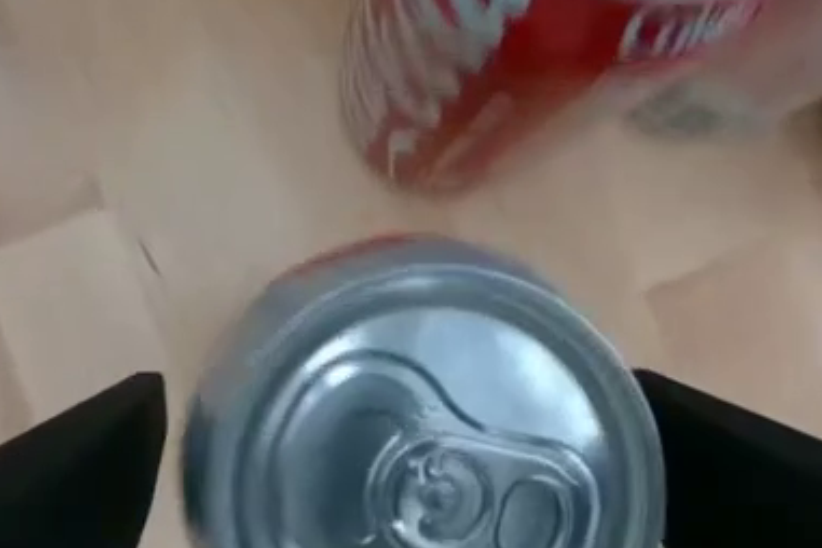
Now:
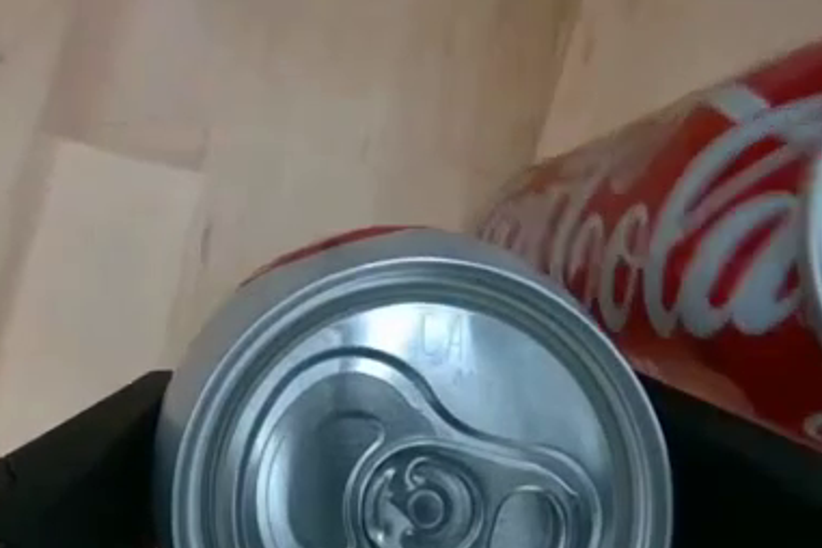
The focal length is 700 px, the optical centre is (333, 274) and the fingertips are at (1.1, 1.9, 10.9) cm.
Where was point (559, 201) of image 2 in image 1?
[361, 26]
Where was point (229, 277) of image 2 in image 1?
[193, 281]
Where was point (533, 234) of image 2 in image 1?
[363, 67]
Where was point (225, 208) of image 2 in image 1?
[145, 220]
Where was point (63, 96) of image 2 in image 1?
out of view
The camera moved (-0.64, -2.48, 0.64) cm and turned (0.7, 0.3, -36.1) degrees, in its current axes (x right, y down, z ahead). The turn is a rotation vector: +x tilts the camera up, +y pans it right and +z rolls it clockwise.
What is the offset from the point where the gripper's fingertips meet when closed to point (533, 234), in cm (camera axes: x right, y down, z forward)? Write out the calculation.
Same point in image 1: (363, 67)
Lens distortion: small
With the camera's turn undone = (363, 67) rotated by (-0.7, -0.3, 36.1) degrees = (473, 132)
Disparity in y = 132 - 234 = -102 px
Pixels from centre = 132 - 274 = -142 px
Depth = (focal length × move down - pixels from centre × move ahead) / disparity = (700 × (-2.48) - (-142) × 0.64) / (-102) = (-1736 - (-90.88)) / (-102) = -1645.12 / (-102) = 16.1 cm
Right of the camera = (x - centre x) × depth / focal length = (533 - 333) × 16.1 / 700 = 4.6 cm
Down from the camera = (y - centre y) × depth / focal length = (234 - 274) × 16.1 / 700 = -0.9 cm
From the fingertips = (right, down, depth) - fingertips = (4.6, -0.9, 16.1) - (1.1, 1.9, 10.9) = (3.5, -2.8, 5.2) cm
If I closed now, would that point be between the fingertips? no
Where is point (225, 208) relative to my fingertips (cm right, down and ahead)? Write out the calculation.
Same point in image 1: (145, 220)
Lens distortion: small
With the camera's turn undone = (145, 220) rotated by (-0.7, -0.3, 36.1) degrees = (207, 127)
Disparity in y = 127 - 208 = -81 px
Pixels from centre = 127 - 274 = -147 px
Depth = (focal length × move down - pixels from centre × move ahead) / disparity = (700 × (-2.48) - (-147) × 0.64) / (-81) = (-1736 - (-94.08)) / (-81) = -1641.92 / (-81) = 20.3 cm
Right of the camera = (x - centre x) × depth / focal length = (225 - 333) × 20.3 / 700 = -3.1 cm
Down from the camera = (y - centre y) × depth / focal length = (208 - 274) × 20.3 / 700 = -1.9 cm
From the fingertips = (right, down, depth) - fingertips = (-3.1, -1.9, 20.3) - (1.1, 1.9, 10.9) = (-4.2, -3.8, 9.4) cm
If I closed now, would that point be between the fingertips? no
